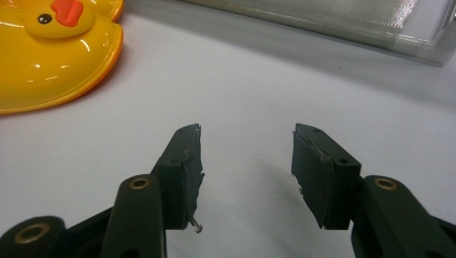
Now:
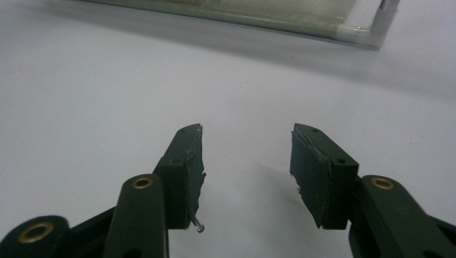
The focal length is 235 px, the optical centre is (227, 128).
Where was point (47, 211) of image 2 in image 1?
[78, 213]
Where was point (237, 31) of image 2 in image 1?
[279, 32]
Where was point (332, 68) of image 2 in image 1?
[388, 83]
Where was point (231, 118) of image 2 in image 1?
[275, 130]
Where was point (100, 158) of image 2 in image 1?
[133, 161]
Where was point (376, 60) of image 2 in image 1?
[439, 78]
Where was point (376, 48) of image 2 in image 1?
[440, 65]
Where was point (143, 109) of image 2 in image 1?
[178, 110]
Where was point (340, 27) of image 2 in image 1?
[399, 37]
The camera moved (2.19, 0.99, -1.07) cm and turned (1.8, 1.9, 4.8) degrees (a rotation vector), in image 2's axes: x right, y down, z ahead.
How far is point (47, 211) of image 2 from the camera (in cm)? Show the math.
Same point in image 1: (78, 213)
Lens distortion: small
Without the rotation = (78, 213) rotated by (-1.8, -1.9, -4.8) degrees = (73, 236)
Shift in x = 73 - 47 = 26 px
Pixels from centre = 73 - 227 = -154 px
Depth = (focal length · move right - pixels from centre · move ahead) / shift = (235 · 2.19 - (-154) · (-1.07)) / 26 = (514.65 - 164.78) / 26 = 349.87 / 26 = 13.5 cm
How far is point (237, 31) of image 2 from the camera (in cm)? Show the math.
Same point in image 1: (279, 32)
Lens distortion: small
Without the rotation = (279, 32) rotated by (-1.8, -1.9, -4.8) degrees = (263, 37)
Shift in x = 263 - 237 = 26 px
Pixels from centre = 263 - 227 = 36 px
Depth = (focal length · move right - pixels from centre · move ahead) / shift = (235 · 2.19 - 36 · (-1.07)) / 26 = (514.65 - (-38.52)) / 26 = 553.17 / 26 = 21.3 cm
